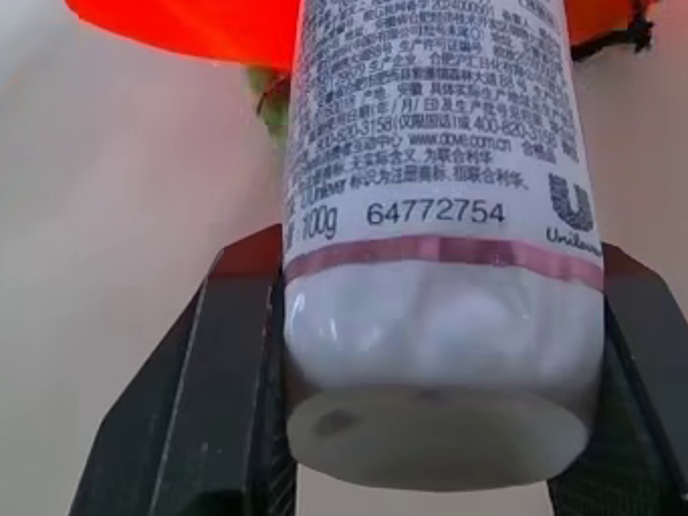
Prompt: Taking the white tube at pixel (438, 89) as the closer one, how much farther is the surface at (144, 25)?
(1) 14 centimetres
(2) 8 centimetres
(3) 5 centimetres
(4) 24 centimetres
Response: (2) 8 centimetres

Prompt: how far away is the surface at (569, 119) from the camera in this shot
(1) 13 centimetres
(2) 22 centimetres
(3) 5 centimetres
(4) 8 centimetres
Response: (4) 8 centimetres

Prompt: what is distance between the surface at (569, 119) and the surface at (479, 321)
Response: 3 centimetres

